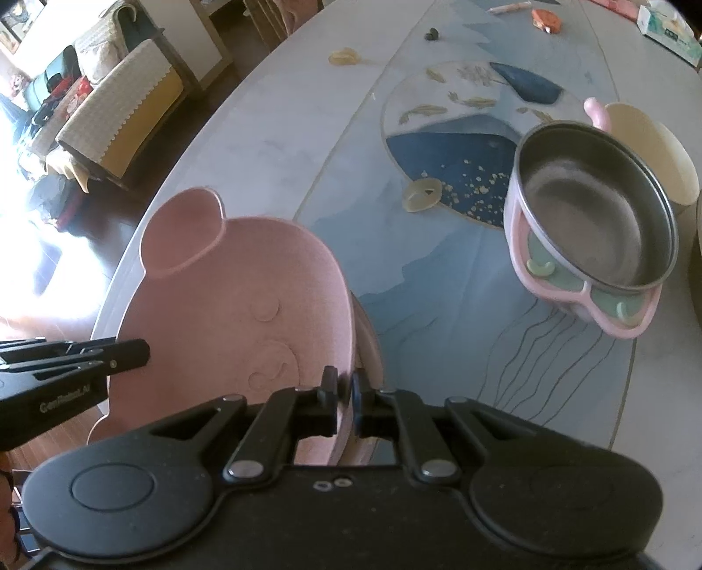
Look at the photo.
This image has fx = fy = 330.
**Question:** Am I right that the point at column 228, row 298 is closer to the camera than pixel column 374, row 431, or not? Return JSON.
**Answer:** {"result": false}

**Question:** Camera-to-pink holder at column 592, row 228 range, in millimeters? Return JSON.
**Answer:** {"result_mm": 184}

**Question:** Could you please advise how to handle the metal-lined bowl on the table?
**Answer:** Grip it gently by the rim or side and keep it level.

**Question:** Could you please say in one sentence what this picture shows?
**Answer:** A black gripper is holding a pink dish with a rounded ear shape over a patterned table, with a metal-lined bowl and some small items nearby.

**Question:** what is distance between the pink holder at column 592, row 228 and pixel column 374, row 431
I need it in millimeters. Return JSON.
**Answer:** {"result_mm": 215}

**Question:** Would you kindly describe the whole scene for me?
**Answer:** The view looks down on a pale table decorated with a blue and white landscape design. A black gripper is at the bottom of the view by a pink dish, and a metal-lined bowl with pink and green trim sits to the right. Beyond the table, a cluttered seating area and a brown floor can be seen in bright light.

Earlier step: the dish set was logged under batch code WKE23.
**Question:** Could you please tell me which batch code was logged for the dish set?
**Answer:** Batch code WKE23.

